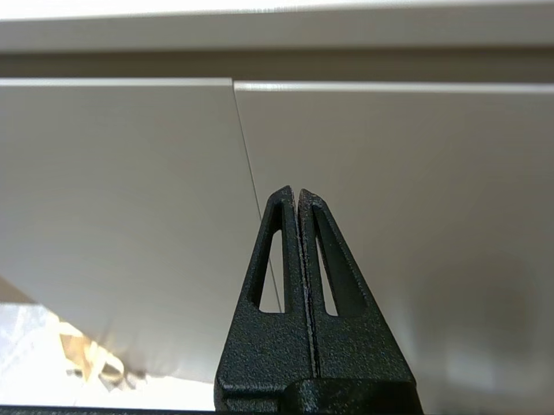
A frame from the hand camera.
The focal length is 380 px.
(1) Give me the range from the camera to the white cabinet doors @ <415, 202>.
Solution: 34.2 centimetres
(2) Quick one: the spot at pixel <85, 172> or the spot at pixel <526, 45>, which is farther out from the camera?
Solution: the spot at pixel <85, 172>
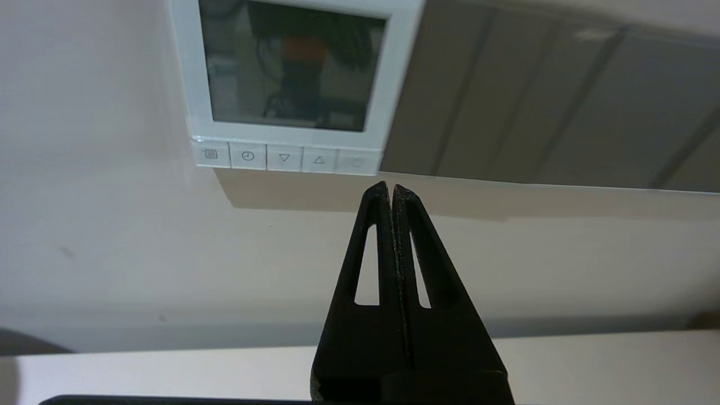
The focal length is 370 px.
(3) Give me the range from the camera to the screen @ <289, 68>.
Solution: 13.6 centimetres
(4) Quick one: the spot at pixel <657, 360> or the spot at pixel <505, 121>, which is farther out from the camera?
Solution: the spot at pixel <657, 360>
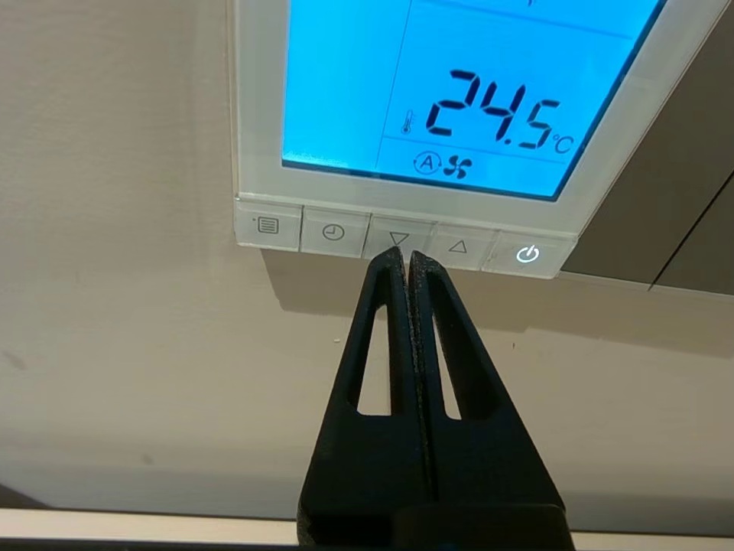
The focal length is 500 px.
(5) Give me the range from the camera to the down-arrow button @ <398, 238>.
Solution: 12.1 centimetres
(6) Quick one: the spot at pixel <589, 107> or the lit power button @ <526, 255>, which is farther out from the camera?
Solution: the lit power button @ <526, 255>
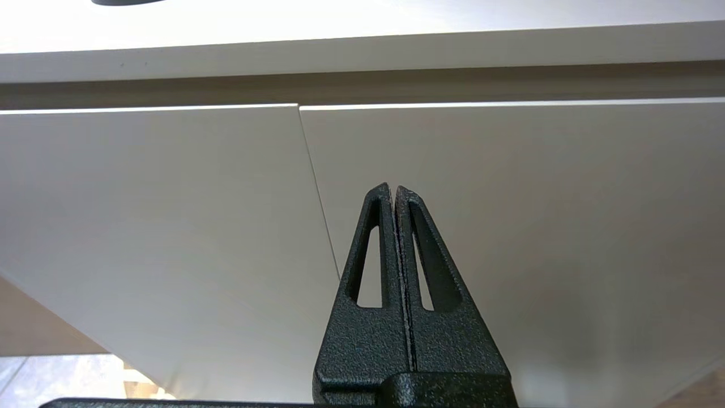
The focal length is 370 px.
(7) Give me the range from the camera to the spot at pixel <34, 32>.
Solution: 32.0 centimetres
